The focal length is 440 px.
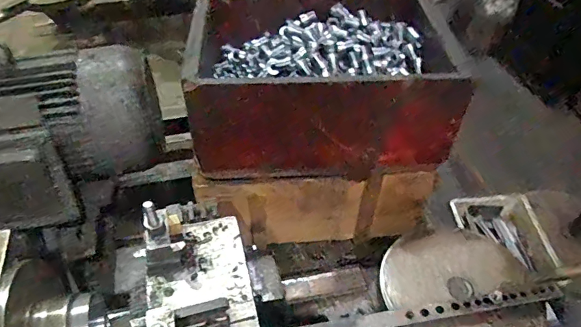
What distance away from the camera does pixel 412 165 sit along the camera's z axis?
620 millimetres

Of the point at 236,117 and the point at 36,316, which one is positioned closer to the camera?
the point at 36,316

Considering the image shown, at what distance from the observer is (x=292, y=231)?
2.347ft

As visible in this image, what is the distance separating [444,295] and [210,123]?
0.36 meters

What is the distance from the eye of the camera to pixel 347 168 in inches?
24.56

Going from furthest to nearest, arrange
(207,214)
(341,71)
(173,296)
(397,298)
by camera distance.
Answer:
(341,71) > (207,214) > (397,298) > (173,296)

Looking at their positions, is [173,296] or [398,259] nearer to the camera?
[173,296]

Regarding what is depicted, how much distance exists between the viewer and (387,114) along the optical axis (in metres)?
0.57

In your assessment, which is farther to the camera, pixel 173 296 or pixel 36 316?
pixel 173 296

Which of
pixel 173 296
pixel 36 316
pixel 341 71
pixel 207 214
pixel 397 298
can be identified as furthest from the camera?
pixel 341 71

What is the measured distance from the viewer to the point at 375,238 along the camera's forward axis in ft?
2.37

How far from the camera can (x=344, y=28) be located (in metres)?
0.68

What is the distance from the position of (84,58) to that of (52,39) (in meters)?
0.78

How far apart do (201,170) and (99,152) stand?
15.2 cm

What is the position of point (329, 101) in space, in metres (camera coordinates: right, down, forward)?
(0.047, -0.075, 0.559)

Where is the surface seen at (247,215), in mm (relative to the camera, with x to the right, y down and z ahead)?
(-67, 82, 682)

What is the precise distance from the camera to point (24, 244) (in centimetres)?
59.7

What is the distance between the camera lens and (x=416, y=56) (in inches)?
25.88

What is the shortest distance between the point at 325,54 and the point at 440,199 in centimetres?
33.8

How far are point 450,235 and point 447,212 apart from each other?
0.18 meters

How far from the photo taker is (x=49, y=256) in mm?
616

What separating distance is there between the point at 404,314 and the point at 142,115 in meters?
0.44

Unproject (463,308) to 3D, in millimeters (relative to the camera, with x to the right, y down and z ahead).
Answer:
(195, 165, 500)
